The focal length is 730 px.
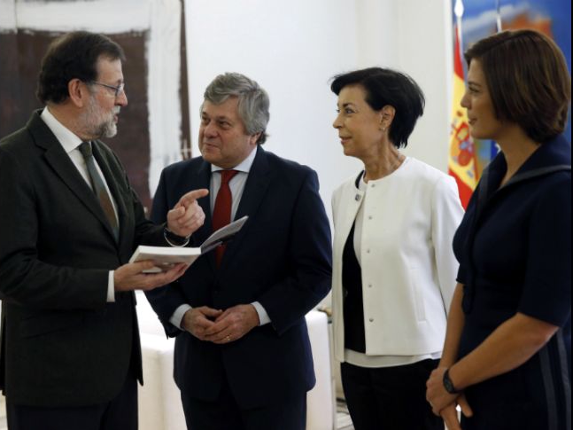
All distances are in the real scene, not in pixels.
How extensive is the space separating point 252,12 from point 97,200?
3.36 m

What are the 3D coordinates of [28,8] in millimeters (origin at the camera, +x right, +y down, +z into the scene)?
(-1439, -1152, 4060)

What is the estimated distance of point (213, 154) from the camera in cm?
250

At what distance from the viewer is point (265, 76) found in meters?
5.23

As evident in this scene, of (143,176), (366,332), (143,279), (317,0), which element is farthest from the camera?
(317,0)

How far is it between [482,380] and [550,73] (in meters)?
0.69

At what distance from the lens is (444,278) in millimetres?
2380

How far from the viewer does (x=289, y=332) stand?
2.49 meters

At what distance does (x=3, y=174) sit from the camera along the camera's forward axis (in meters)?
1.95

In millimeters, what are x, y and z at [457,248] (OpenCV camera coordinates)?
(424, 83, 1804)

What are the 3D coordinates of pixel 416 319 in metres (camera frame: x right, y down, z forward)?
(0.42, 0.34, 2.33)

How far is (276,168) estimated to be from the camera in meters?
2.55

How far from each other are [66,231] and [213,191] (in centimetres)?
67

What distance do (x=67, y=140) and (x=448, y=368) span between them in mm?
1232

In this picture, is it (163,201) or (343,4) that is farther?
(343,4)

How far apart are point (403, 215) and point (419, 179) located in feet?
0.47

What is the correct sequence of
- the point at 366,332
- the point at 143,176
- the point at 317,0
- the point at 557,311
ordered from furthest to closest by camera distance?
the point at 317,0
the point at 143,176
the point at 366,332
the point at 557,311

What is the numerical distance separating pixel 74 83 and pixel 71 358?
0.80 m

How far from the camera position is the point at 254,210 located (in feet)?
8.09

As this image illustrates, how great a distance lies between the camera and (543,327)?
59.2 inches

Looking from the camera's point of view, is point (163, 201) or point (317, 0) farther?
point (317, 0)

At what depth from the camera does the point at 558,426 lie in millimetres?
1526
